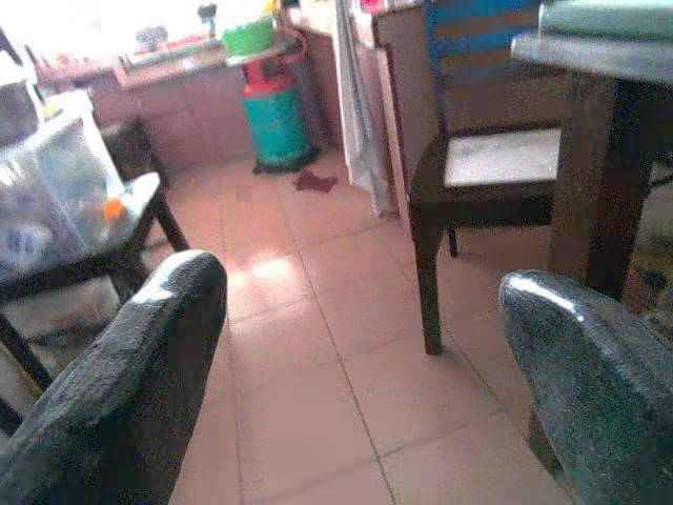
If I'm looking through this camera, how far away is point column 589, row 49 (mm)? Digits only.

320

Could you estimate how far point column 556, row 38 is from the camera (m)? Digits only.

0.356

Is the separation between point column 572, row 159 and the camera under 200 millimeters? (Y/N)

N.

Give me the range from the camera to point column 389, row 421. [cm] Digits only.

89.9

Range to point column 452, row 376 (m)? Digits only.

0.954

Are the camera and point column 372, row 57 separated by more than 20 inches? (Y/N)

Y.

